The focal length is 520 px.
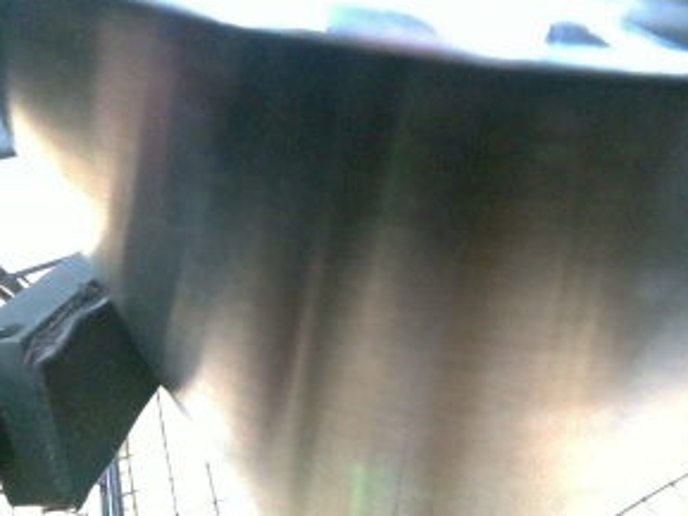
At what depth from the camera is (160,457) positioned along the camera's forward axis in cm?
19.9

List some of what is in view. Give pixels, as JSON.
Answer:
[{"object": "steel cup", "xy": [441, 260]}]

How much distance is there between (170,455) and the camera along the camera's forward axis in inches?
7.83

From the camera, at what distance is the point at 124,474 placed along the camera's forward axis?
0.196m

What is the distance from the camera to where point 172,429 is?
20.5 centimetres

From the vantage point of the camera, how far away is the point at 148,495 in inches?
7.52
